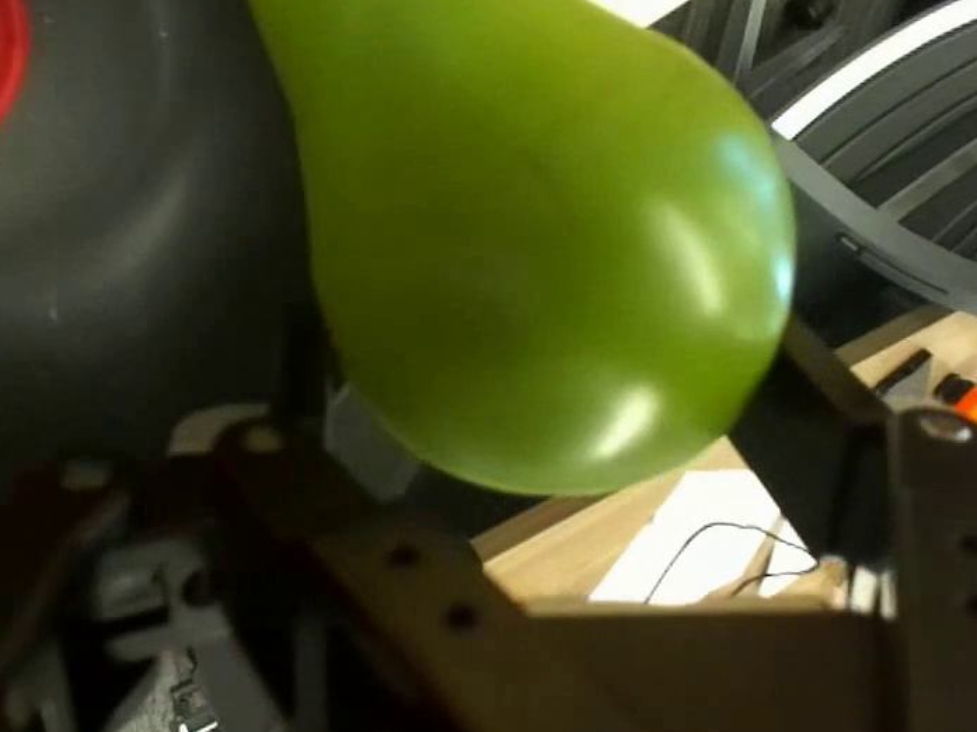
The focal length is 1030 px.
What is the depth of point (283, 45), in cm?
15.4
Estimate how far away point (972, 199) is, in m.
1.040
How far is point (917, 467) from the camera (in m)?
0.104
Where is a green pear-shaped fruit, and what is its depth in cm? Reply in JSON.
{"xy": [548, 191], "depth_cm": 12.3}
